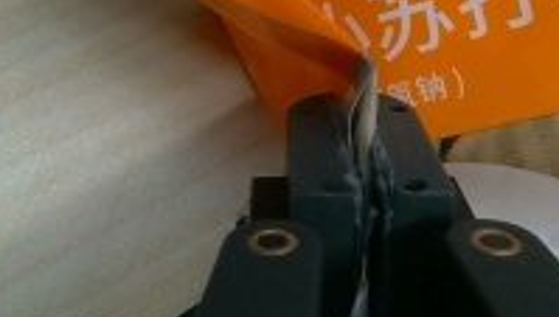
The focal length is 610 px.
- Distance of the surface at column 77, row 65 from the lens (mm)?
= 120
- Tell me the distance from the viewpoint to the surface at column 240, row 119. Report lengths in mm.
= 112
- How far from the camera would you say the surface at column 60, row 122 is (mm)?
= 116
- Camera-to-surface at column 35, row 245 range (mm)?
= 109
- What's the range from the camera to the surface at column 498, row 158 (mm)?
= 113
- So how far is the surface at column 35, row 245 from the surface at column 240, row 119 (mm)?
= 42
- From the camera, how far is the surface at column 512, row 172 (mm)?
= 114
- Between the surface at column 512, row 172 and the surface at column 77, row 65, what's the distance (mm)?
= 87
